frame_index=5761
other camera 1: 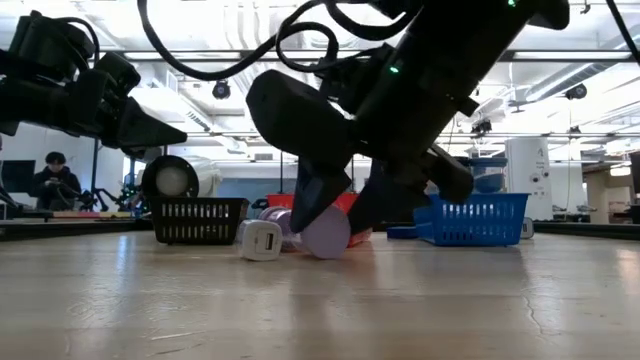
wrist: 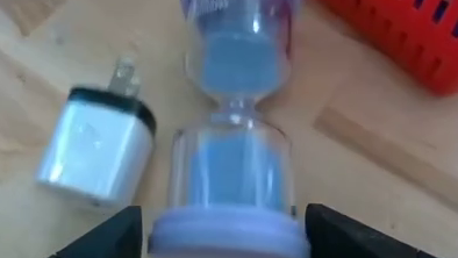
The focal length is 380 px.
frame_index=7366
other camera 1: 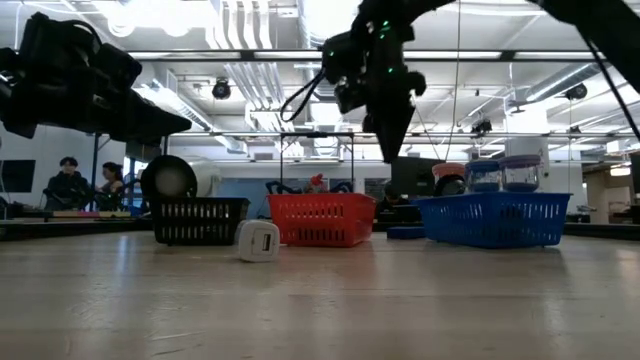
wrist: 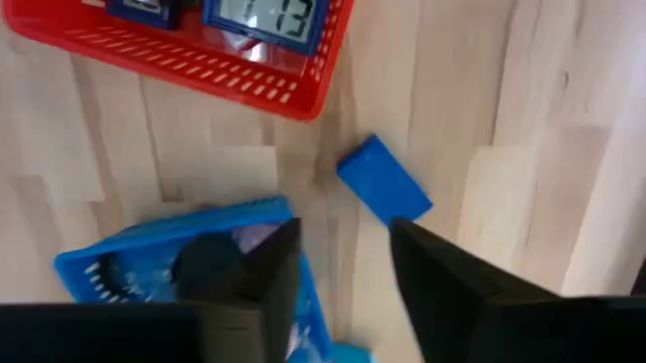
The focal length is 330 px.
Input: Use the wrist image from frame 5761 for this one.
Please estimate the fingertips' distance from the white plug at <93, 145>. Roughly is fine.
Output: 0.05 m
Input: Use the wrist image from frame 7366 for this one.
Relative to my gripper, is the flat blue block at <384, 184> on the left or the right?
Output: right
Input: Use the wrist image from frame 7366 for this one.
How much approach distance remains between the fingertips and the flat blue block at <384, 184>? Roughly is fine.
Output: 0.11 m
